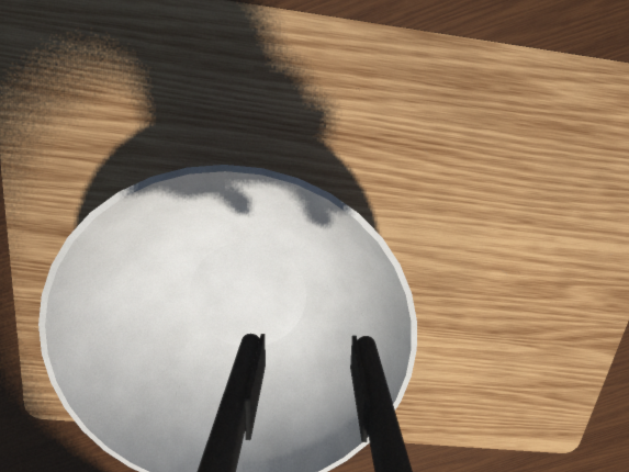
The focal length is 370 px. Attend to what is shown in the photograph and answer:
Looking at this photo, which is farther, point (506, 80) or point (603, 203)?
point (603, 203)

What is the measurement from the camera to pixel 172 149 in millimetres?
223

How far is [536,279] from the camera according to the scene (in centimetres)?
26.2

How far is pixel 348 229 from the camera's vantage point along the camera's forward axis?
20.0cm

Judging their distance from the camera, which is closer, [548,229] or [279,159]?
[279,159]

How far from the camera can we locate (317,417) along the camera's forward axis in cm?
23.9

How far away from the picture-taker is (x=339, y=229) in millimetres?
207

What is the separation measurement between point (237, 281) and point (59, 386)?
4.24 inches

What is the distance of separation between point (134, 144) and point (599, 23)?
0.930 feet

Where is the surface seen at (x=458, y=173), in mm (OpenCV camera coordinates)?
(92, -40, 236)

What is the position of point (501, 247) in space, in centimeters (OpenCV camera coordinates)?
(12.7, 0.8, 25.3)

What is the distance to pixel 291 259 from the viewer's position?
0.799ft

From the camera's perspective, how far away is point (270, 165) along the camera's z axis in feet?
0.750

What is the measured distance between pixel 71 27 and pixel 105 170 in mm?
79

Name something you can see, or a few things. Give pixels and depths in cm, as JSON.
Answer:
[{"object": "bowl", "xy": [189, 308], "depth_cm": 25.0}]

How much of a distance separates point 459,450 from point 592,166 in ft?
0.776

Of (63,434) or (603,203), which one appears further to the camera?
(63,434)

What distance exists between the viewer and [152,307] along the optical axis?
238mm
